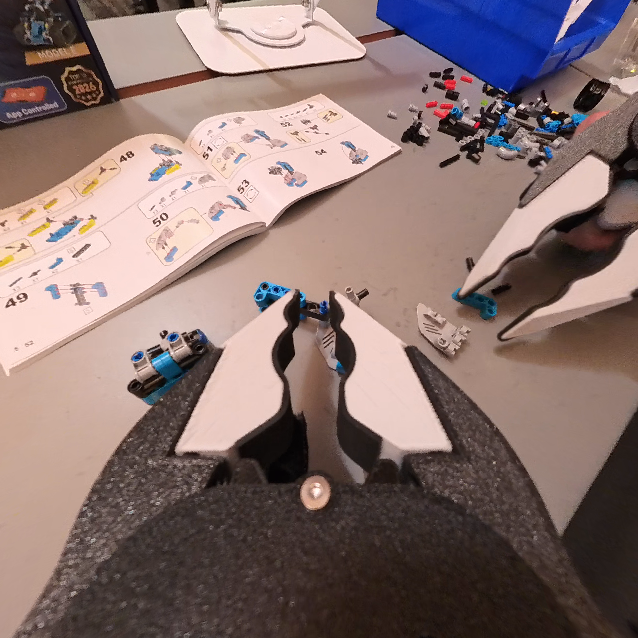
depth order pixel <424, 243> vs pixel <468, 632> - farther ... pixel <424, 243>
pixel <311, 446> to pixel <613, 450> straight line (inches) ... 7.6
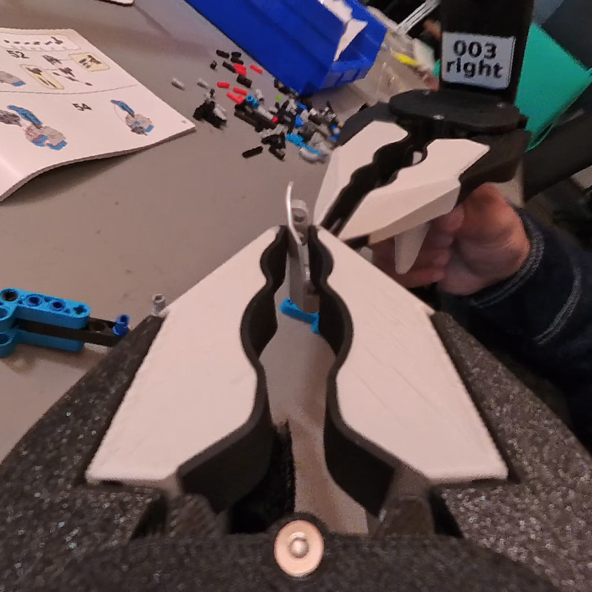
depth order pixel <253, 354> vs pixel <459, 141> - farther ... pixel <459, 141>
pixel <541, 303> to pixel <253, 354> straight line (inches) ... 12.3
